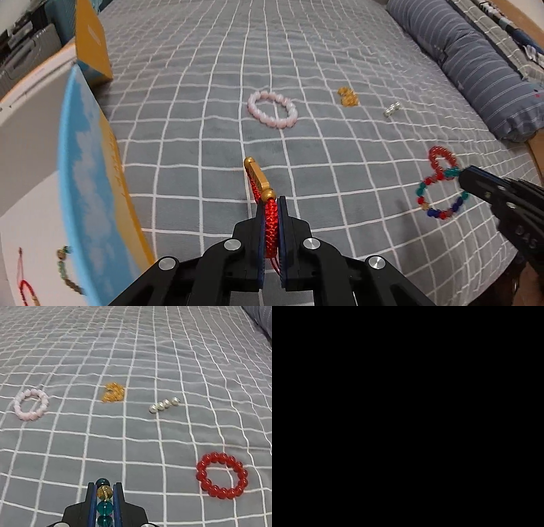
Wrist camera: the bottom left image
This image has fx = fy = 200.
Depth reading at point (214,518)? Round it. Reply in plain English. Answer: Depth: 0.21 m.
Find the distance between point (148,385) and the camera. Round it. Reply in plain English. Answer: Approximately 0.36 m.
Could you figure out which of point (200,314) and point (265,463) is farther away? Reply in plain English. Answer: I think point (200,314).
Depth to point (243,451), please. Round it. Reply in plain English. Answer: The depth is 0.28 m.
Which is the more distant of point (244,463) and point (73,493)? Reply in plain English. Answer: It's point (244,463).
